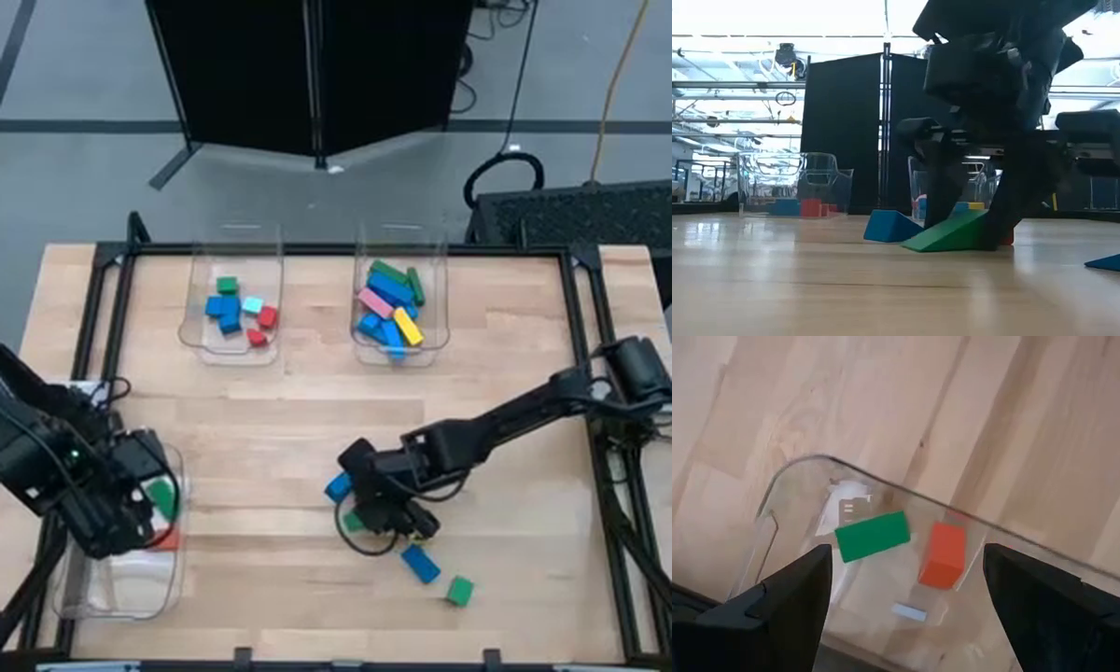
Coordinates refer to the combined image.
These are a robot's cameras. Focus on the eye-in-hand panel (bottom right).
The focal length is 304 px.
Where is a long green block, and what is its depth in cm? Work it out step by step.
Position in the image: (871, 536)
Edge pixels: (838, 547), (908, 524)
Apparent size = sqrt((908 - 838)**2 + (547 - 524)**2) = 74 px
Actual size ~ 6.7 cm
Distance = focal length * actual size / apparent size = 304 * 6.7 / 74 = 27.5 cm
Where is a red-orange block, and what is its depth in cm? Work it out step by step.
Position in the image: (943, 554)
Edge pixels: (937, 588), (954, 525)
Apparent size = sqrt((954 - 937)**2 + (588 - 525)**2) = 65 px
Actual size ~ 5.8 cm
Distance = focal length * actual size / apparent size = 304 * 5.8 / 65 = 27.1 cm
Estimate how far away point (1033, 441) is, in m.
0.28
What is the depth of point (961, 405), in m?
0.28
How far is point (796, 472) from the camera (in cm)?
28.1
